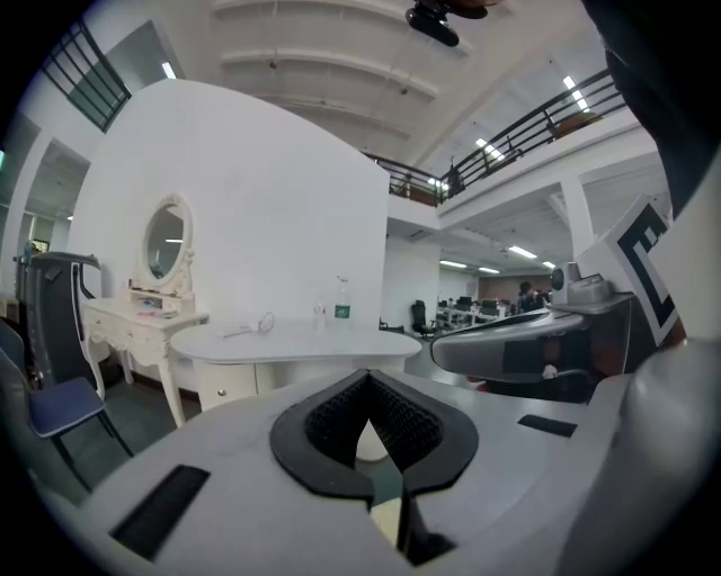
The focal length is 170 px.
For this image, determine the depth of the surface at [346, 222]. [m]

1.178 meters

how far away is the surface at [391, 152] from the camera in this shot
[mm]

4689 millimeters

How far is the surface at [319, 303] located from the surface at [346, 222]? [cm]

62.6 centimeters

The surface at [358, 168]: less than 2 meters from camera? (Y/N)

Y

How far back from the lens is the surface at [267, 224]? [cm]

103.1 centimeters

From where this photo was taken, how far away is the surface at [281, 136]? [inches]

40.4 inches

